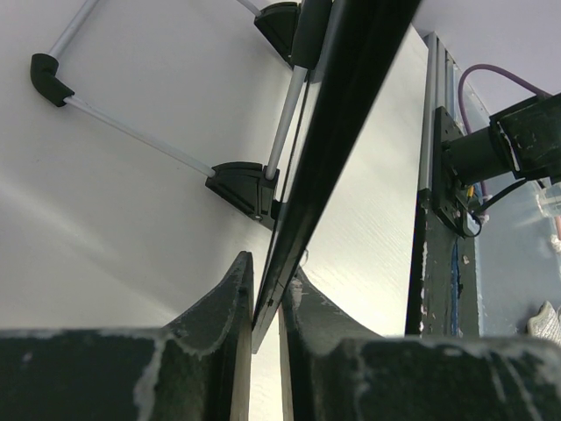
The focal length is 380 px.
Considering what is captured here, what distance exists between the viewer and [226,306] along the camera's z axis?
0.298 ft

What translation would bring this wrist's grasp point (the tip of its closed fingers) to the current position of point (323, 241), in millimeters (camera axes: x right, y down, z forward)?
(38, 5, 139)

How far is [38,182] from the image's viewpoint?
16.3cm

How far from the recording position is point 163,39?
23.8 cm

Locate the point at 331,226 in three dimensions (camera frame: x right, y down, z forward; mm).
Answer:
(40, 13, 300)

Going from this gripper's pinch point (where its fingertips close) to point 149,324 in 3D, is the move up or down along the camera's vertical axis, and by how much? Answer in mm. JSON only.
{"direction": "down", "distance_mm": 36}

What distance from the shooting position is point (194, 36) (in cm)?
25.8

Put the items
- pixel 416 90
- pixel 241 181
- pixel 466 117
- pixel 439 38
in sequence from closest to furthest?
pixel 241 181 → pixel 416 90 → pixel 466 117 → pixel 439 38

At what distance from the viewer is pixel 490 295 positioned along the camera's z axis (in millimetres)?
481

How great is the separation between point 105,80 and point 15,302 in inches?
4.75

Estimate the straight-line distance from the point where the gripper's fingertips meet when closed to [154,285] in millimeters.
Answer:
70

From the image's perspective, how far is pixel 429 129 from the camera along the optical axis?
498mm

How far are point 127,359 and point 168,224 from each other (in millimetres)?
175

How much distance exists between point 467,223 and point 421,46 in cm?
30.5

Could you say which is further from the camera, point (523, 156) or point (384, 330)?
point (523, 156)

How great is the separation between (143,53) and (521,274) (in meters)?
0.613

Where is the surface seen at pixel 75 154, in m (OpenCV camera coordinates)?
(-0.098, -0.027, 0.178)

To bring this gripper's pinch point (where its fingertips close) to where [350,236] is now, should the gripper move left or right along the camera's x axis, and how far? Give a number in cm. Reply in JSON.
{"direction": "right", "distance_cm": 6.3}

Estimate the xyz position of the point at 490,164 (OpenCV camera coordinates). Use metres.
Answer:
(0.248, -0.054, 0.452)

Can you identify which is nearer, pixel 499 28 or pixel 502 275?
pixel 502 275

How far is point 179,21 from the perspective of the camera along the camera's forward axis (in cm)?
25.3

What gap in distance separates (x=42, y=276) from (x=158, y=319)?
0.180 feet

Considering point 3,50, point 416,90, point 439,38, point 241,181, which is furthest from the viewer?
point 439,38

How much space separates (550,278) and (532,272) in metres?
0.103

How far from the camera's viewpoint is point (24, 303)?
0.481 feet

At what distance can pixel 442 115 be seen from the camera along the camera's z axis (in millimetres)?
519

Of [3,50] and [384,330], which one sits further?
[384,330]
